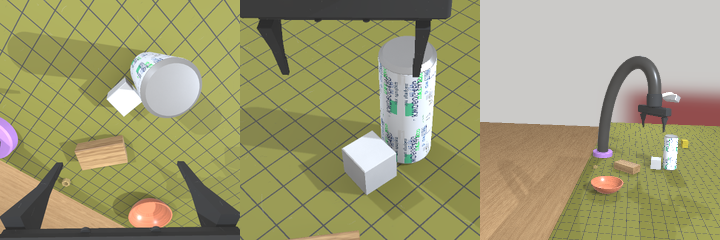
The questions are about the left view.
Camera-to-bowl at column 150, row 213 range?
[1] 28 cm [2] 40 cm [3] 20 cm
[2] 40 cm

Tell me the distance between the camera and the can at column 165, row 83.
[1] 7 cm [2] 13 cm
[2] 13 cm

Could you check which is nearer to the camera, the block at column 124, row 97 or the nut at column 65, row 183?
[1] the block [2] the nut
[1] the block

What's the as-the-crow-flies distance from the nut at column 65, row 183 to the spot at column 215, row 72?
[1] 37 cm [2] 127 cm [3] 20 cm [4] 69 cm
[1] 37 cm

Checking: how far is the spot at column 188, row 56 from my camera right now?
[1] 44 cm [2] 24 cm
[2] 24 cm

